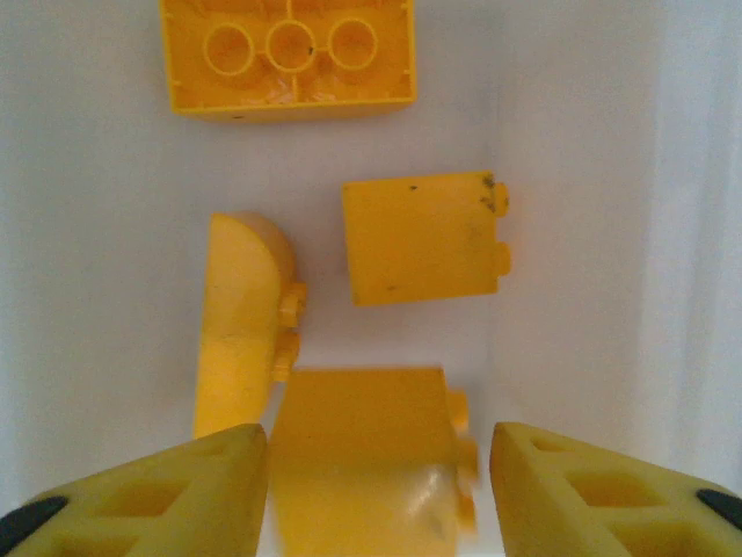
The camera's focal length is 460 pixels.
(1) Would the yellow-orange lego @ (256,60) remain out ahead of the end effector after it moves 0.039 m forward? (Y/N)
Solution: Y
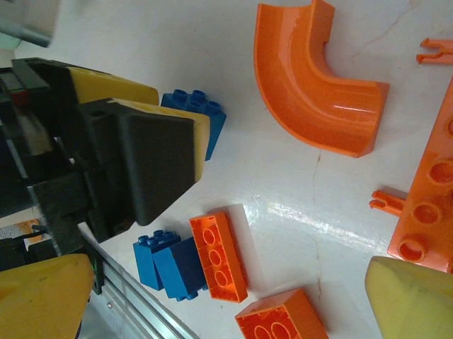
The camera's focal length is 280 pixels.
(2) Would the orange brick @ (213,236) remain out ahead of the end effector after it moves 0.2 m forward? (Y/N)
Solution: N
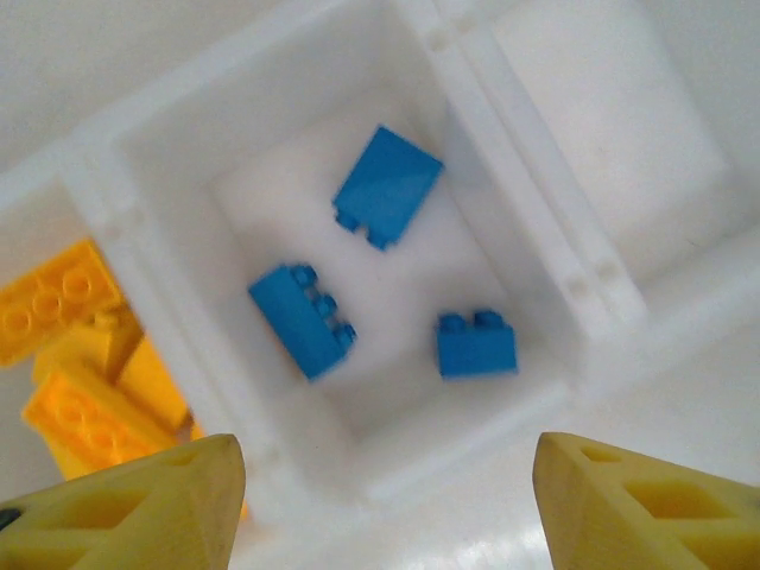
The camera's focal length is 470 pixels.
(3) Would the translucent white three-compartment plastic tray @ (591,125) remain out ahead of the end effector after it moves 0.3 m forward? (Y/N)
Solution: N
